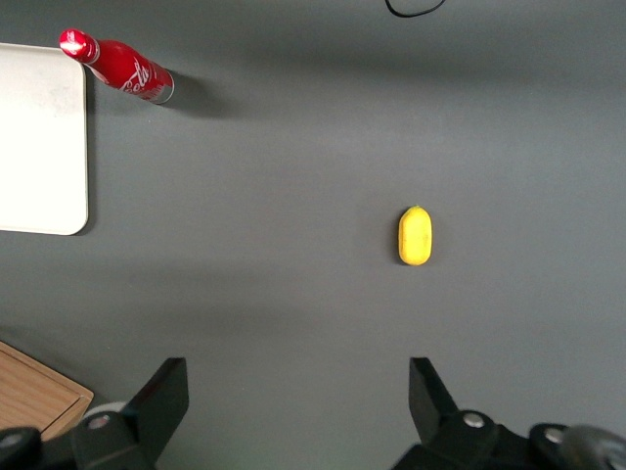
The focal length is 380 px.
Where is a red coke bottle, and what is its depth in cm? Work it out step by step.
Pixel: (125, 71)
Endpoints: (106, 84), (126, 44)
Size in the image = √((126 − 106)² + (84 − 44)²) = 45 px
Real size ≈ 5.2 cm
Depth = focal length × real size ÷ size in the image = 380 × 5.2 ÷ 45 = 43.9 cm
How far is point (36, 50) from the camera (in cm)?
53.0
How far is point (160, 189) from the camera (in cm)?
56.3
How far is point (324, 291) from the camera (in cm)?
59.2
